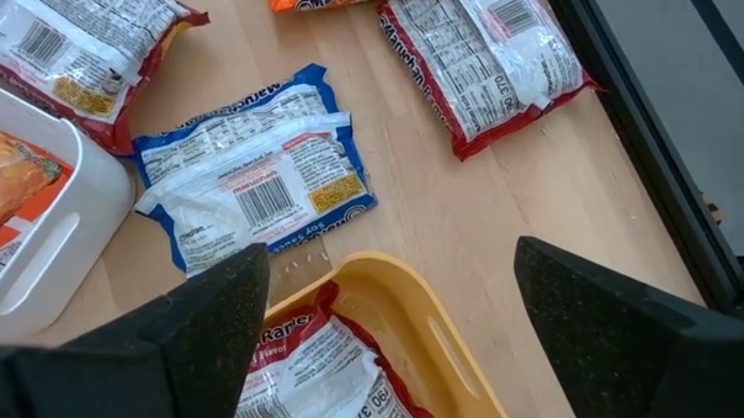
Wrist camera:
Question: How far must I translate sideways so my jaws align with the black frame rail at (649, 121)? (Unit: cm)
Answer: 20.9 centimetres to the right.

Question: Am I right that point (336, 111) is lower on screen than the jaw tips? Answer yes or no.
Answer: No.

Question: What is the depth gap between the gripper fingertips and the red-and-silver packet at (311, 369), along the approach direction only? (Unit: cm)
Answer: Around 7.4 centimetres.

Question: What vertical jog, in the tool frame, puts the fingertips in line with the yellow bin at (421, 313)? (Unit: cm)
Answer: 8.5 centimetres down.

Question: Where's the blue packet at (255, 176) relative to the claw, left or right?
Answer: Left.

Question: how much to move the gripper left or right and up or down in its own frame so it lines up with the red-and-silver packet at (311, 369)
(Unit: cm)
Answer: 3.3 centimetres to the left, then 10.9 centimetres down.

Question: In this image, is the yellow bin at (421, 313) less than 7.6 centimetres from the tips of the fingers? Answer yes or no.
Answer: No.

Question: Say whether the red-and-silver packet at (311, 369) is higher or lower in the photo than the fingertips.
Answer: Lower.

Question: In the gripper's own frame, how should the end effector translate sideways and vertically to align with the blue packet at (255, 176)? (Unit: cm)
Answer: 7.0 centimetres to the left, then 2.1 centimetres down.

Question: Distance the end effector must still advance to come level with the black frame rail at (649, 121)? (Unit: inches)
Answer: Around 7.8 inches.

